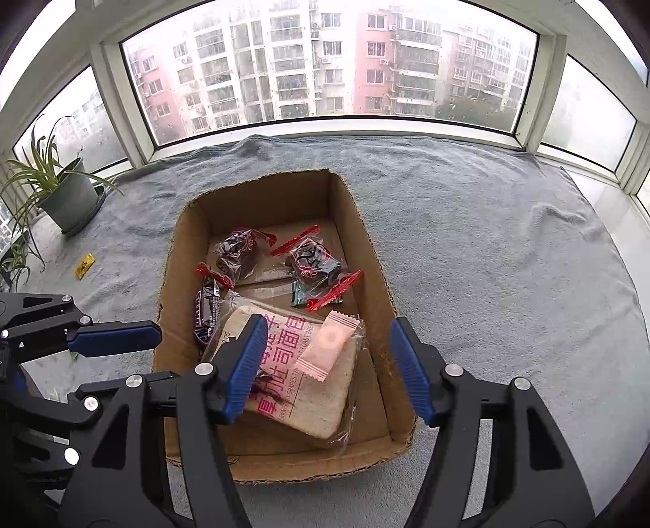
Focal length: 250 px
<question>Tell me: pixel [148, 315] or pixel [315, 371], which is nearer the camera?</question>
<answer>pixel [315, 371]</answer>
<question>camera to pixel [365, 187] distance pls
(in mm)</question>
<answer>335</answer>
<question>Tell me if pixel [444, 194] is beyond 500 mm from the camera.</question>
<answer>no</answer>
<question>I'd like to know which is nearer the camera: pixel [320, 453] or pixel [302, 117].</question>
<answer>pixel [320, 453]</answer>
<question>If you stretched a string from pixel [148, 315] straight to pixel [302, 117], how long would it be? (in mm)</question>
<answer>428</answer>
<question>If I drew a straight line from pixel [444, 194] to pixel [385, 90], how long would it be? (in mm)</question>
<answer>243</answer>
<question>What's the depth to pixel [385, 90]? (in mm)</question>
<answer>390</answer>
